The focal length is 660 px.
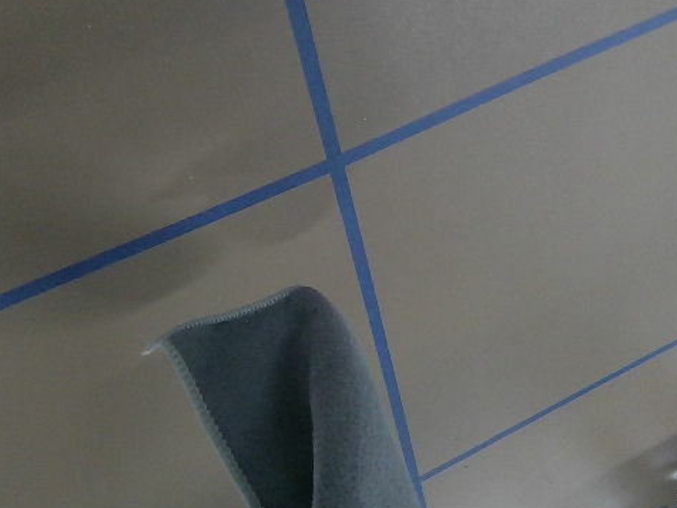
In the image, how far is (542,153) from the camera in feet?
1.592

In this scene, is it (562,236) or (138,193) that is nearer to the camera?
(138,193)

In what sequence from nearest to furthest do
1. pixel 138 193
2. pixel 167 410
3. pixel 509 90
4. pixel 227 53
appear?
pixel 227 53
pixel 138 193
pixel 509 90
pixel 167 410

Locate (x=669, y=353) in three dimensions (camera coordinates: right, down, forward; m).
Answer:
(0.371, 0.111, 0.744)

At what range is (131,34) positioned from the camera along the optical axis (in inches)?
12.72

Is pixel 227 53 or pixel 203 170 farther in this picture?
pixel 203 170

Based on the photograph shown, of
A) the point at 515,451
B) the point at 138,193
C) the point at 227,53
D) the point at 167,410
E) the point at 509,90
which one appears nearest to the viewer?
the point at 227,53

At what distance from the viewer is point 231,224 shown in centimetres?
40.9

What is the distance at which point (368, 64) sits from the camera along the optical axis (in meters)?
0.385

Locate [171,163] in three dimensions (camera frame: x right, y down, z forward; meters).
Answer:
(-0.093, -0.051, 0.370)

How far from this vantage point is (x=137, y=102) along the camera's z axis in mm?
342

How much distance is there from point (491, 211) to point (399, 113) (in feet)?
0.415

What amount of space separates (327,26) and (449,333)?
293mm

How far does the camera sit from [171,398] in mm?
471

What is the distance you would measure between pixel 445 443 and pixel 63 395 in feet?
1.222

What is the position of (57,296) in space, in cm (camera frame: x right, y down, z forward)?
(-16.3, 2.4, 38.8)

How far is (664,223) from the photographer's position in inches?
23.56

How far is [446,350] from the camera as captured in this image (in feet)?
1.875

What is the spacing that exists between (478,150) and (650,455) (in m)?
0.634

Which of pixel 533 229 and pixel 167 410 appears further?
pixel 533 229

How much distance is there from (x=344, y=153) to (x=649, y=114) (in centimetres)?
25.9

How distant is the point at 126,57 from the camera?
32.8 centimetres

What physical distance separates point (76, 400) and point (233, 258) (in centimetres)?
13.9
